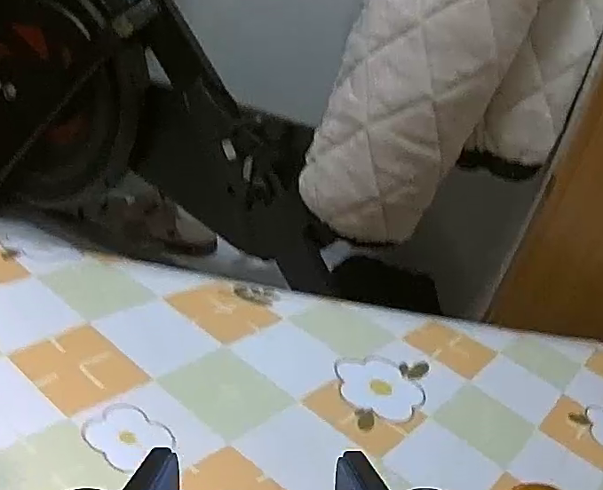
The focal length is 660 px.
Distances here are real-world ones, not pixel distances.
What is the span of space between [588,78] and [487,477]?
1.903 feet

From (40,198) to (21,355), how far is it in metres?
1.001

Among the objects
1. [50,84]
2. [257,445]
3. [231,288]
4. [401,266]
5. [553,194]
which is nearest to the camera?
[257,445]

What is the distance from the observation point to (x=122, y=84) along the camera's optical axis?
1081 mm

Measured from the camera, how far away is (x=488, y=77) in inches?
28.58

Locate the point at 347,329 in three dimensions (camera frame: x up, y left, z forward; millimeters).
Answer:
(-55, -30, 432)

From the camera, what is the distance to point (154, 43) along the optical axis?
1.058 metres

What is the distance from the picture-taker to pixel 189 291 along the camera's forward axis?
42.0 cm

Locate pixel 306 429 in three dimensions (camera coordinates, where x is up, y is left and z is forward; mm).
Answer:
(-97, -3, 342)

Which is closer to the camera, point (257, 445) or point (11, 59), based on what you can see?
point (257, 445)

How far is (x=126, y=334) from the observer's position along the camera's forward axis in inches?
14.40

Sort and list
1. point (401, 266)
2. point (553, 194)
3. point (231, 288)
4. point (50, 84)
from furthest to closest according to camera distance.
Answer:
point (401, 266) > point (50, 84) > point (553, 194) > point (231, 288)

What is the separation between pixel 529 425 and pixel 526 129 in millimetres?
477

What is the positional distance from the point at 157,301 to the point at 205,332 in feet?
0.125

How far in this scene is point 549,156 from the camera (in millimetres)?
787

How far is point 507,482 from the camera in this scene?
34.7 cm

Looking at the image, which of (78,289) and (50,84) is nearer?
(78,289)

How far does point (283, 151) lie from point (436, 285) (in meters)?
0.460

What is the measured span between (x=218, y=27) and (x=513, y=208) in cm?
68.2

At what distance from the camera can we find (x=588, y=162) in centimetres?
60.3

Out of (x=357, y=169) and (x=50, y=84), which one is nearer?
(x=357, y=169)

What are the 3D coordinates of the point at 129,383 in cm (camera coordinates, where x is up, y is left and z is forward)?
(-7.1, 8.9, 33.1)

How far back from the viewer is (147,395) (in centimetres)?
32.8
